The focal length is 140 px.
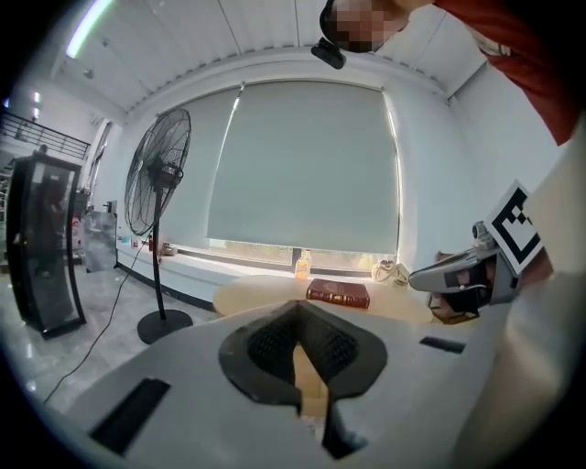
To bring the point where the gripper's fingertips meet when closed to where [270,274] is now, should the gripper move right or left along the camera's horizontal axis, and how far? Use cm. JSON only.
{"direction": "left", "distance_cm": 19.7}

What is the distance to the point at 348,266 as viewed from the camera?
121.6cm

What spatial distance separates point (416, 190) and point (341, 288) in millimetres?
1002

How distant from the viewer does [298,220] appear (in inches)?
44.36

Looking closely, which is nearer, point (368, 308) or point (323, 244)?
point (368, 308)

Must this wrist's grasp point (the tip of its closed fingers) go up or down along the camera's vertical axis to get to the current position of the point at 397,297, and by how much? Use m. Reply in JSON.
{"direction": "down", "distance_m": 0.303}

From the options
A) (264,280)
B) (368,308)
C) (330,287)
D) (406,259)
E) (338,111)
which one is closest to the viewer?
(368,308)

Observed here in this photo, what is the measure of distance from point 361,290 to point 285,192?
35.91 inches

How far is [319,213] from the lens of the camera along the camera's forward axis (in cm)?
111.4

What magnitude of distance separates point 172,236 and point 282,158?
1443 millimetres

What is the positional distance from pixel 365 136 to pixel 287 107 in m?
0.85

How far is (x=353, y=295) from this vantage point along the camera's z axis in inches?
21.12

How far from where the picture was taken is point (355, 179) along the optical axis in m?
1.09

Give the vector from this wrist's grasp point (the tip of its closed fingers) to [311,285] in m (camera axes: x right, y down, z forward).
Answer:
(0.079, 0.205, 0.523)

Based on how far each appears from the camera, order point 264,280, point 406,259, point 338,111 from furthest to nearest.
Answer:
point 338,111
point 406,259
point 264,280

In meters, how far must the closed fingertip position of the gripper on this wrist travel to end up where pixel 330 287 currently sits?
0.58

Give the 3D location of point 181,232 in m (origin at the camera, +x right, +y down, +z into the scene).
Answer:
(-1.195, 0.006, 1.236)

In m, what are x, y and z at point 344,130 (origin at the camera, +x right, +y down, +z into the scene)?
(0.488, -0.970, 1.102)

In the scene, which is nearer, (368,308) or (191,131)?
(368,308)

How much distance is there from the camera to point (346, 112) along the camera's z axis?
1.10 m

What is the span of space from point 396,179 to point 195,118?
8.028ft

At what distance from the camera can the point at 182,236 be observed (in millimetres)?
1235

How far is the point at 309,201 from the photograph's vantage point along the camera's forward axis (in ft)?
3.68

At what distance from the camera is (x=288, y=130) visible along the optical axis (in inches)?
45.10

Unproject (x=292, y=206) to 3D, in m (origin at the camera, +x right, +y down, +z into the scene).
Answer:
(-0.010, -0.209, 1.132)

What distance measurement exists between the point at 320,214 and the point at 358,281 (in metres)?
0.64

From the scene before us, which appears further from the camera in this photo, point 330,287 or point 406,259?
point 406,259
